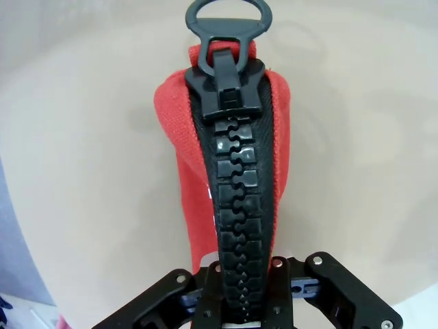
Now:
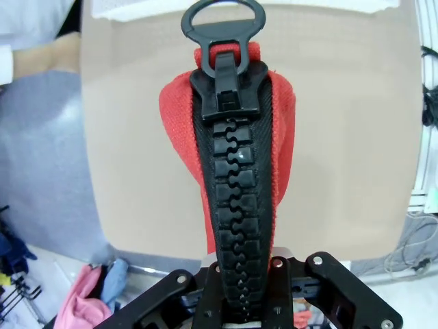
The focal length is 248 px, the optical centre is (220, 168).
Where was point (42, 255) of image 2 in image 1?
[17, 303]
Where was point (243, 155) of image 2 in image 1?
moved
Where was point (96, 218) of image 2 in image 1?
hidden
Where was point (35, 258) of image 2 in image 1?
[11, 306]
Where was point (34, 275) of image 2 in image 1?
[14, 325]
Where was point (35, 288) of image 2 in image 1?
out of view
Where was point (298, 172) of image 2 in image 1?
[398, 186]
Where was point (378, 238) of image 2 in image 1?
out of view
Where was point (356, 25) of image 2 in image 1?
out of view
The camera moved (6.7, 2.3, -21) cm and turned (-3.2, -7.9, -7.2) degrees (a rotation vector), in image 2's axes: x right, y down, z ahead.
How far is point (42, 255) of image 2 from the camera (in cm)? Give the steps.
Same point in image 1: (17, 303)
Lens distortion: too large to triangulate
Depth by eye ≈ 190.1 cm
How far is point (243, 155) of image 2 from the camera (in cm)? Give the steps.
Same point in image 1: it moved, so can't triangulate
Depth by eye ≈ 7.9 cm
